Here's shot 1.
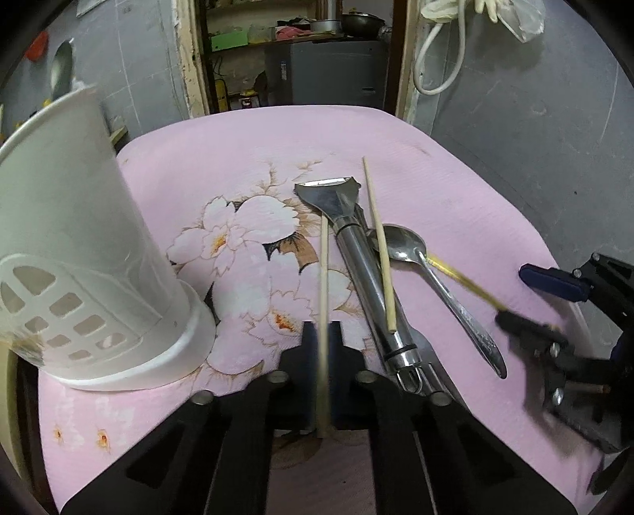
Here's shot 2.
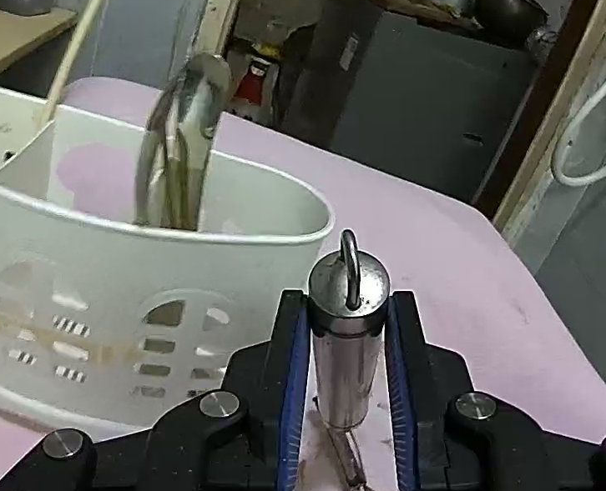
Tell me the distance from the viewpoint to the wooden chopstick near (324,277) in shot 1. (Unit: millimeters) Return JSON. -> {"estimate_mm": 146}
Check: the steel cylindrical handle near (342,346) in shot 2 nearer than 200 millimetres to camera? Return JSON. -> {"estimate": true}
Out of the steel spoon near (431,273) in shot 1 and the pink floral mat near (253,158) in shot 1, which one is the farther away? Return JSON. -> {"estimate": "pink floral mat"}
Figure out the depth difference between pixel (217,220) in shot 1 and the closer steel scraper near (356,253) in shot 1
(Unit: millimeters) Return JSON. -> {"estimate_mm": 27}
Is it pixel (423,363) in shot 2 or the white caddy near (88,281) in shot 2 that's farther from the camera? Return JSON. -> {"estimate": "white caddy near (88,281) in shot 2"}
